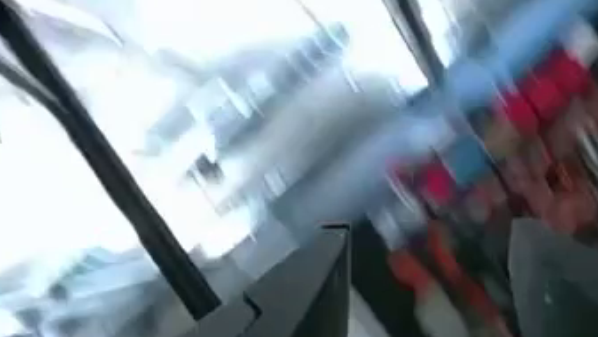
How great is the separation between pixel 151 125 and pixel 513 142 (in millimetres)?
1864

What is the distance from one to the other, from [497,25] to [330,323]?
123.55 inches

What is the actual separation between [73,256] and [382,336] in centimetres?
194.3

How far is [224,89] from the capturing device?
310.1cm

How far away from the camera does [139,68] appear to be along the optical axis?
272.1 centimetres

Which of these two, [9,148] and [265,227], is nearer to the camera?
[9,148]

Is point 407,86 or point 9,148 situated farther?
point 407,86

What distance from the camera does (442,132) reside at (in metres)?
3.055

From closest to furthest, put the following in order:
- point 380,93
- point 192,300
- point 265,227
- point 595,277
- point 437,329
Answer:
point 595,277, point 192,300, point 437,329, point 380,93, point 265,227

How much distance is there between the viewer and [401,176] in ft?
10.385

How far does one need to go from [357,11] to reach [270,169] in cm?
111.5

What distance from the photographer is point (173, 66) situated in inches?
109.85

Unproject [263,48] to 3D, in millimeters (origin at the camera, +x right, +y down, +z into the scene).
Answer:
(-171, -607, 2933)

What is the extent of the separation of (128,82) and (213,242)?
1223mm

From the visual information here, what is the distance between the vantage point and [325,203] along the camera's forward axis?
3.439 metres

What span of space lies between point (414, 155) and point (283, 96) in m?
0.878

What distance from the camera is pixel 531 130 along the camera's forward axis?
271.3 cm

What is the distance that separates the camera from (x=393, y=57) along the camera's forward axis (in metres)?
3.252

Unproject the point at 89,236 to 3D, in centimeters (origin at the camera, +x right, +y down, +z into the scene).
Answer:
(-122.6, 40.1, 360.8)

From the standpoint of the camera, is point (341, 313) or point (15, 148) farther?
point (15, 148)

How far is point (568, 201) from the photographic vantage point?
8.286 ft

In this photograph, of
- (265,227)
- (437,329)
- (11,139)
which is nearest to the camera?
(11,139)

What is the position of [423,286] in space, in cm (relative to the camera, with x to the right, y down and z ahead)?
(66.6, 62.8, 303.4)
